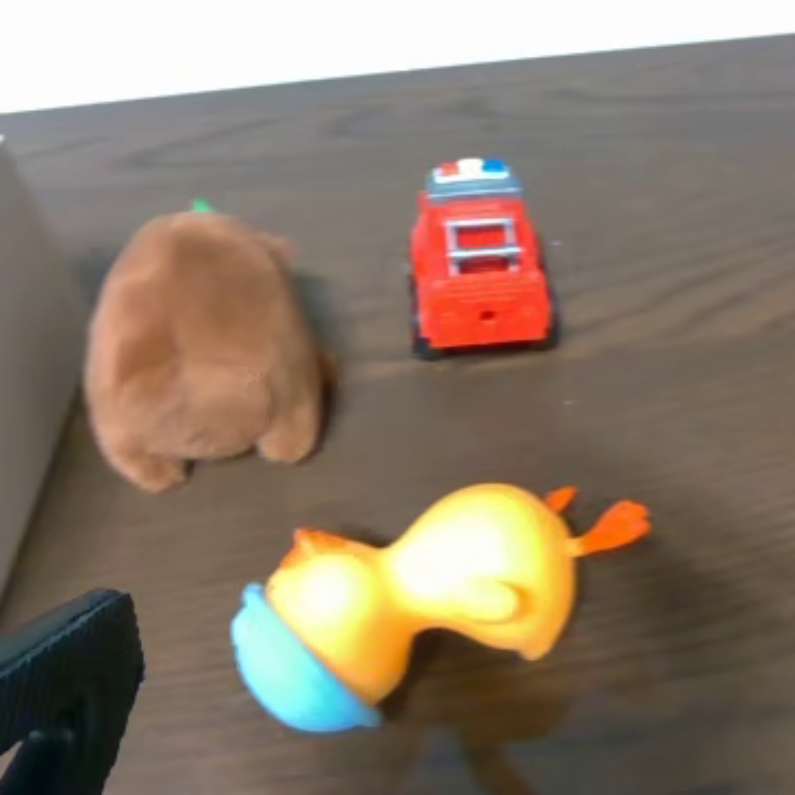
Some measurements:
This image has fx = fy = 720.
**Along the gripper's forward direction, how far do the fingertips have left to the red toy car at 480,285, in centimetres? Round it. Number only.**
21

